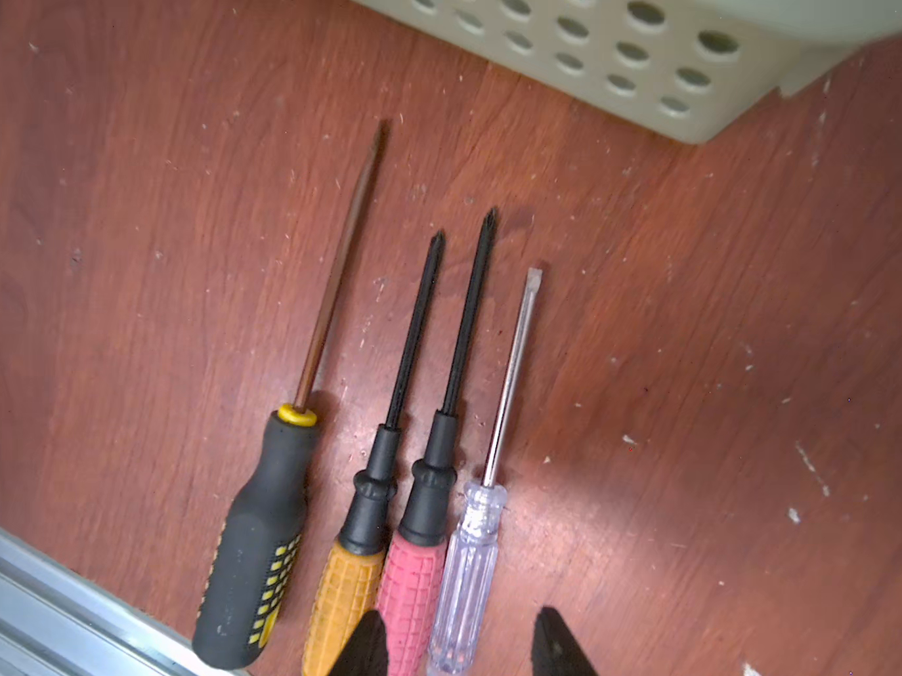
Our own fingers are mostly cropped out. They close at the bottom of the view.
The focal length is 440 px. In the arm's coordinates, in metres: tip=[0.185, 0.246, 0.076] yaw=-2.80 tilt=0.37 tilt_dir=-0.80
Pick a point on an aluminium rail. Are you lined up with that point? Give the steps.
Aluminium rail: at (60, 613)
Spot straight below the gripper: (500, 519)
Gap right in the image: about -0.206 m
Gap up in the image: about -0.062 m
Image right, in the arm's axes = (cos(yaw), sin(yaw)) = (cos(-2.80), sin(-2.80)) = (-0.942, -0.335)
Image up, in the arm's axes = (-sin(yaw), cos(yaw)) = (0.335, -0.942)
Move = gap right * image right + gap up * image up = -0.206 * (-0.942, -0.335) + (-0.062) * (0.335, -0.942) = (0.173, 0.127) m
New position = tip + move = (0.185, 0.246) + (0.173, 0.127) = (0.358, 0.373) m
Length of the move = sqrt(0.173^2 + 0.127^2) = 0.215 m
Lined up (within 0.02 m)? 0.215 >= 0.02, so no
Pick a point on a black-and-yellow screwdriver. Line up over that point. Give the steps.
Black-and-yellow screwdriver: at (253, 550)
Spot straight below the gripper: (500, 519)
Gap right in the image: about -0.085 m
Gap up in the image: about -0.010 m
Image right, in the arm's axes = (cos(yaw), sin(yaw)) = (cos(-2.80), sin(-2.80)) = (-0.942, -0.335)
Image up, in the arm's axes = (-sin(yaw), cos(yaw)) = (0.335, -0.942)
Move = gap right * image right + gap up * image up = -0.085 * (-0.942, -0.335) + (-0.010) * (0.335, -0.942) = (0.077, 0.038) m
New position = tip + move = (0.185, 0.246) + (0.077, 0.038) = (0.262, 0.284) m
Length of the move = sqrt(0.077^2 + 0.038^2) = 0.086 m
Lined up before moving (within 0.02 m)? 0.086 >= 0.02, so no
